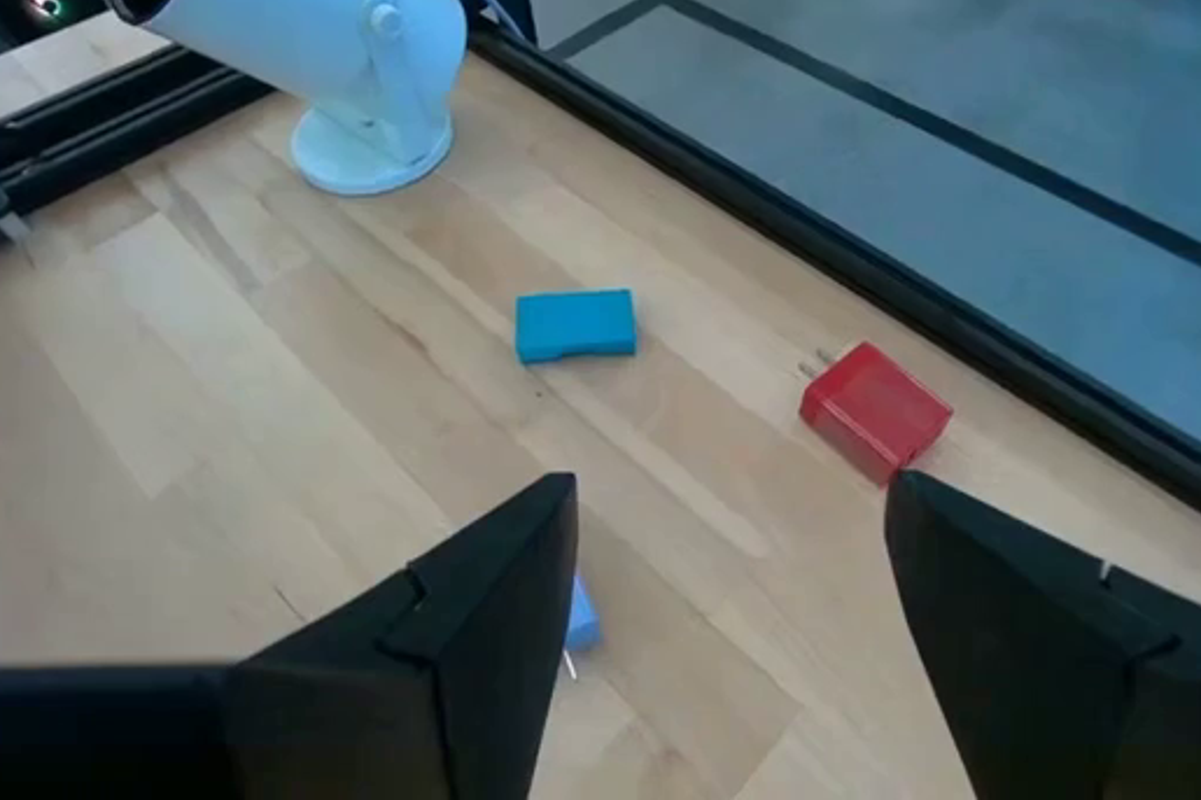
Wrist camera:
### How wide is the red block located at [873, 411], so I know how far to open the claw? In mm, please. Digits only.
59

